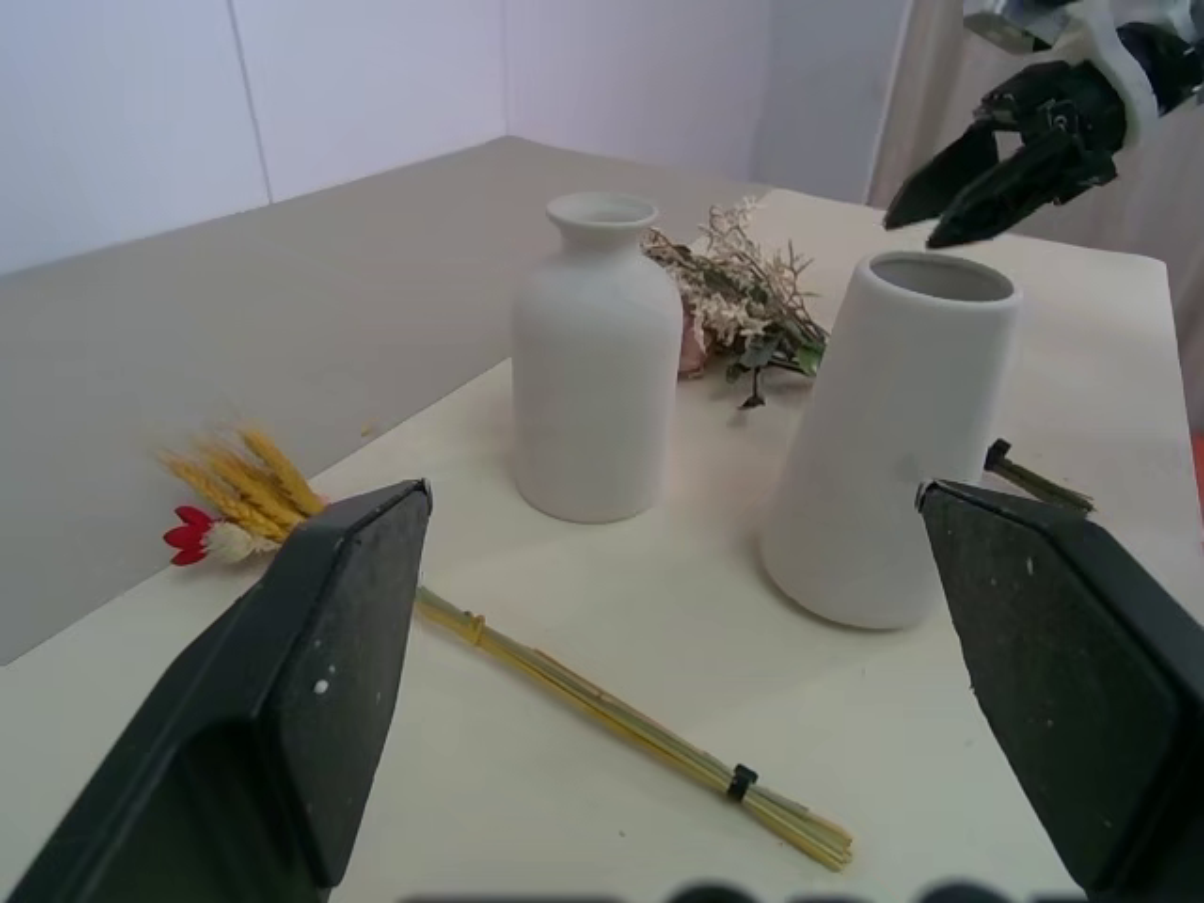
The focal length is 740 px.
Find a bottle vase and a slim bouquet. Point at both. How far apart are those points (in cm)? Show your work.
Bottle vase: at (597, 356), depth ≈ 29.6 cm
Slim bouquet: at (473, 631), depth ≈ 27.7 cm
Difference across the image ≈ 11.5 cm
Depth difference = 29.6 − 27.7 = 1.9 cm
Distance = √(difference across the image² + depth difference²) = √(11.5² + 1.9²) = 11.7 cm
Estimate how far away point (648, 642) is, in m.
0.286
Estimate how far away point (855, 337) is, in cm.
25.0
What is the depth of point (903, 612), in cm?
28.7
